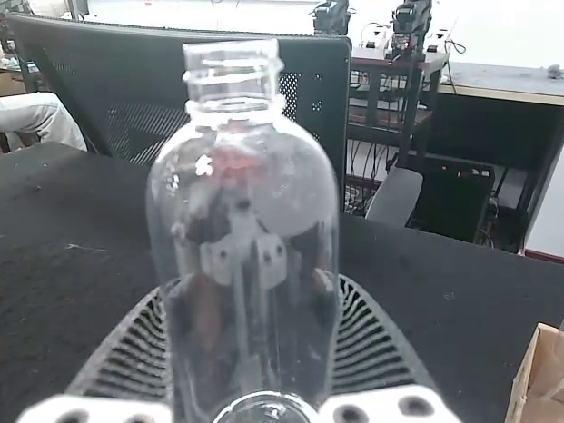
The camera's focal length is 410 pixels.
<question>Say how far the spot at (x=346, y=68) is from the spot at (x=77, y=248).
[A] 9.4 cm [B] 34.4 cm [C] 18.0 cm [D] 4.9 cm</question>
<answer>[B]</answer>
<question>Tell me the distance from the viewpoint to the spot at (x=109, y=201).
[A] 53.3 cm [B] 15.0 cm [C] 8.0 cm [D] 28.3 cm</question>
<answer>[A]</answer>
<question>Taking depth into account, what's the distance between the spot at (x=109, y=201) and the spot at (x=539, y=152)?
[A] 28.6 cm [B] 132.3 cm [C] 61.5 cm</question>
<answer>[B]</answer>
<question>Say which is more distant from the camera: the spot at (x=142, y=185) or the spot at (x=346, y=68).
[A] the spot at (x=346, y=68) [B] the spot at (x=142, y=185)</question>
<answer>[B]</answer>
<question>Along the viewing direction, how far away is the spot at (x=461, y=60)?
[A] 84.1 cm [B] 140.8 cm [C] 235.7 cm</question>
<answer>[B]</answer>
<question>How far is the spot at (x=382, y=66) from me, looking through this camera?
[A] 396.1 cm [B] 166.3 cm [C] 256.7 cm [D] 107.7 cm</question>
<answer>[D]</answer>
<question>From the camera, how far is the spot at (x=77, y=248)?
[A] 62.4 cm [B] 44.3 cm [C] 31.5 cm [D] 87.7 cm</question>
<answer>[B]</answer>
